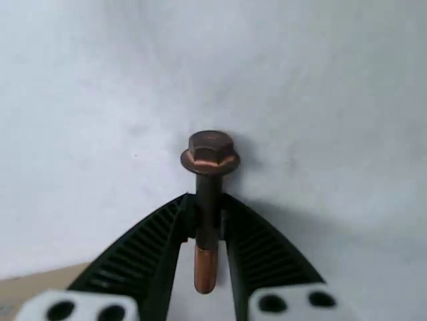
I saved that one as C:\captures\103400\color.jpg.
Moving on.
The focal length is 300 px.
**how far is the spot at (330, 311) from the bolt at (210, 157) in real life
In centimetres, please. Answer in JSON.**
{"value_cm": 5.8}

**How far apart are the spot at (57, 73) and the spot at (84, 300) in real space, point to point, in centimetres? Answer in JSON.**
{"value_cm": 9.5}

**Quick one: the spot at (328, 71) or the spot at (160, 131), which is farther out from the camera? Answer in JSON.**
{"value": "spot at (160, 131)"}

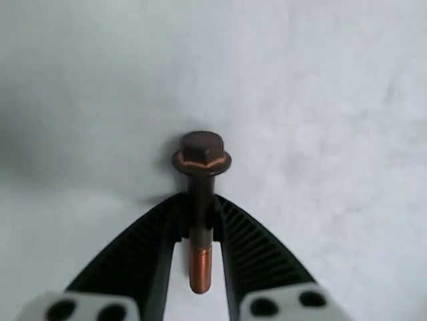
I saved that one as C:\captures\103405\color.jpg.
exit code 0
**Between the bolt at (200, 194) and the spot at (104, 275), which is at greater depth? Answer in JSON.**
{"value": "bolt at (200, 194)"}

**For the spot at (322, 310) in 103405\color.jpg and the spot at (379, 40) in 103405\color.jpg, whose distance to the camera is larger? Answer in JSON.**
{"value": "spot at (379, 40) in 103405\\color.jpg"}

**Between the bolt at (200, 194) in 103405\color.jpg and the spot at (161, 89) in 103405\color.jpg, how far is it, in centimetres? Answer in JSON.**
{"value_cm": 4.0}

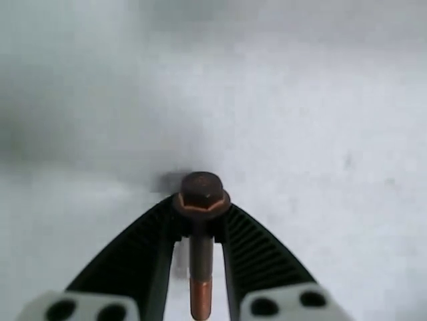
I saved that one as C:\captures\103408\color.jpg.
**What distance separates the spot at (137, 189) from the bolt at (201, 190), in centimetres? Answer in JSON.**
{"value_cm": 3.9}

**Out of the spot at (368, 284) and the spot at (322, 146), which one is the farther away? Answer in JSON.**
{"value": "spot at (368, 284)"}

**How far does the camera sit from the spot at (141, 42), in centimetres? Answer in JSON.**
{"value_cm": 11.3}

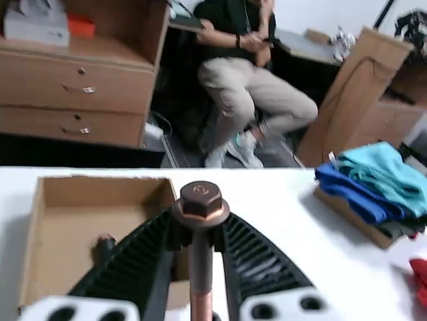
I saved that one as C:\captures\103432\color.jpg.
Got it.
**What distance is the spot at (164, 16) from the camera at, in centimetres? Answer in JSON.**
{"value_cm": 104.8}

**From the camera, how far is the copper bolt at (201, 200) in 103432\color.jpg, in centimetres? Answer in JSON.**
{"value_cm": 11.3}

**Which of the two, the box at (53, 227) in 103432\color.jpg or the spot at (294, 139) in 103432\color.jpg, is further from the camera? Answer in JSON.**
{"value": "spot at (294, 139) in 103432\\color.jpg"}

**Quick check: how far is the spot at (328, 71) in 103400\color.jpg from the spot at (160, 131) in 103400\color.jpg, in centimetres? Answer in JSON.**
{"value_cm": 6.7}

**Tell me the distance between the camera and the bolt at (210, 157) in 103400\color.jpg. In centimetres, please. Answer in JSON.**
{"value_cm": 10.5}

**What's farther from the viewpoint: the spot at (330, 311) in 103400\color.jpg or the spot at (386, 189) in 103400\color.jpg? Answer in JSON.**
{"value": "spot at (386, 189) in 103400\\color.jpg"}

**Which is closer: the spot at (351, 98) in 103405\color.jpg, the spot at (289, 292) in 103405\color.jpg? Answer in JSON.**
{"value": "spot at (289, 292) in 103405\\color.jpg"}

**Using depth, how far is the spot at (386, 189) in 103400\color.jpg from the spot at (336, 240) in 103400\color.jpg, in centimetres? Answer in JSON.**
{"value_cm": 2.8}

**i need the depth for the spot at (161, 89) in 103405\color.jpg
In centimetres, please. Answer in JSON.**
{"value_cm": 10.6}

